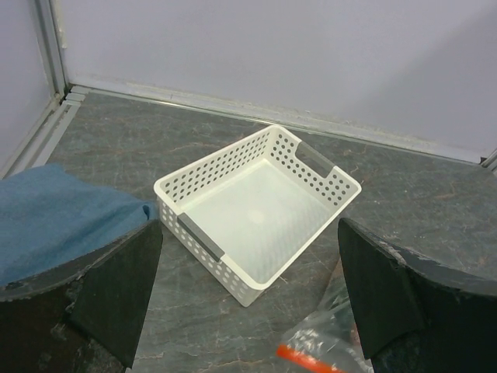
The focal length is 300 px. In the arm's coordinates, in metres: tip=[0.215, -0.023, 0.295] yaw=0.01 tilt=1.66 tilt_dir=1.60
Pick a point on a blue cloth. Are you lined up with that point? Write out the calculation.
Blue cloth: at (57, 217)
Going straight down, the gripper lands: below the picture
Error right in the picture ≈ -0.200 m
Error up in the picture ≈ 0.163 m
Picture right, in the arm's axes = (cos(yaw), sin(yaw)) = (cos(0.01), sin(0.01)) = (1.000, 0.010)
Picture up, in the arm's axes = (-sin(yaw), cos(yaw)) = (-0.010, 1.000)
Move = error right × picture right + error up × picture up = -0.200 × (1.000, 0.010) + 0.163 × (-0.010, 1.000) = (-0.202, 0.161) m
Goal = tip + move = (0.215, -0.023) + (-0.202, 0.161) = (0.013, 0.138) m
Length of the move = √((-0.202)² + 0.161²) = 0.258 m
Lined up (within 0.02 m)? 0.258 ≥ 0.02, so no
